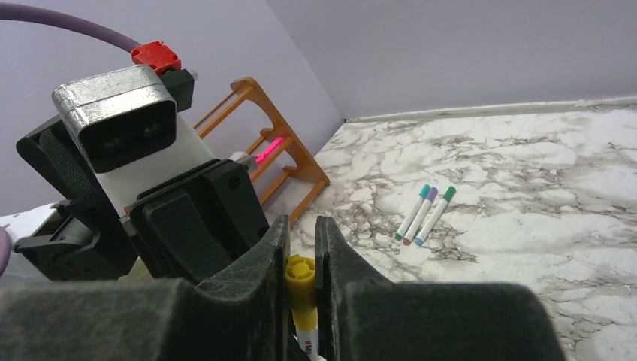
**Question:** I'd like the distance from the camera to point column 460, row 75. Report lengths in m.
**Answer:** Around 0.681m

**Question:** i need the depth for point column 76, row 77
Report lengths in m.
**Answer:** Around 0.632m

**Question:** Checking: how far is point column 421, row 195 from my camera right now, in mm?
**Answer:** Around 593mm

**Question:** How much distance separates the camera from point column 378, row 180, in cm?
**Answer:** Around 69.9cm

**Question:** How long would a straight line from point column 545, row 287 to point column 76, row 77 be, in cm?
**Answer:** Around 85.4cm

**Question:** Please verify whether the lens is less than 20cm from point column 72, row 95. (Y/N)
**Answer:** Y

